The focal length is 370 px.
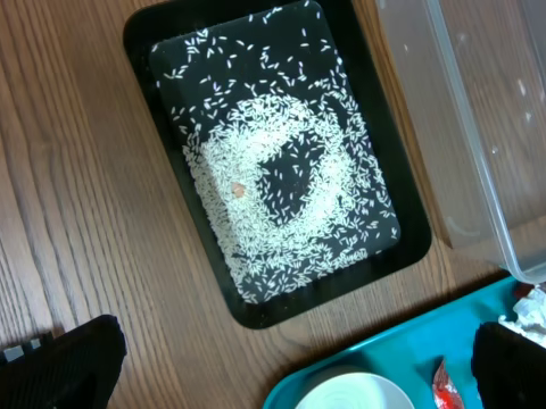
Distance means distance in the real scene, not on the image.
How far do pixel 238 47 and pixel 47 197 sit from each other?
208 millimetres

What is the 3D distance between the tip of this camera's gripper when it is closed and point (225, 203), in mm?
247

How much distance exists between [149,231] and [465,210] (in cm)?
27.3

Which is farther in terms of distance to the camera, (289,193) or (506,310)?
(506,310)

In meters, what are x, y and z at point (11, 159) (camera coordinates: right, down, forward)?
(-0.215, -0.037, 0.318)

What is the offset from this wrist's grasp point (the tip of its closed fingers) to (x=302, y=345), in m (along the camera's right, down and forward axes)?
(0.022, 0.100, 0.253)

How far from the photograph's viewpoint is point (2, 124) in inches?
12.49

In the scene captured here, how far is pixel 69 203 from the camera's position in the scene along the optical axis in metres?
0.32

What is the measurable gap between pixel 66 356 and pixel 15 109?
1.036ft

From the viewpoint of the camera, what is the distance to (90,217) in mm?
326

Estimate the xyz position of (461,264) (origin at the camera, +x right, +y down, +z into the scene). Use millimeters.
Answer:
(194, 61, 366)

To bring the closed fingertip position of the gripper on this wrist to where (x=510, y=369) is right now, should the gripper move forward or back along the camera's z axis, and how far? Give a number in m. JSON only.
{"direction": "back", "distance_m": 0.019}

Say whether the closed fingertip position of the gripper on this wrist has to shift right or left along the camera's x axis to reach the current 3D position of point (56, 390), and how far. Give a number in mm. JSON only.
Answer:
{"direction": "left", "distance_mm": 47}

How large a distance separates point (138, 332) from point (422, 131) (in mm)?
315

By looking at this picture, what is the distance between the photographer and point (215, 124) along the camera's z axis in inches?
13.12

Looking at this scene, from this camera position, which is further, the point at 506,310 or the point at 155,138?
the point at 506,310

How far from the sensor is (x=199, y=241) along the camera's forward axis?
1.103 feet

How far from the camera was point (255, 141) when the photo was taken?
33.7 centimetres

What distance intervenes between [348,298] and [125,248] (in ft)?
0.68

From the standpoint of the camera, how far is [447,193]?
0.33m

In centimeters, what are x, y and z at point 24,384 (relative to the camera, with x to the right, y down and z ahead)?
(-4.2, 3.1, 6.5)

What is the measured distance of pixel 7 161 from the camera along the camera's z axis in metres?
0.32

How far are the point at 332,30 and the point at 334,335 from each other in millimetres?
290

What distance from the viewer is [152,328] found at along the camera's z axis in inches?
13.10
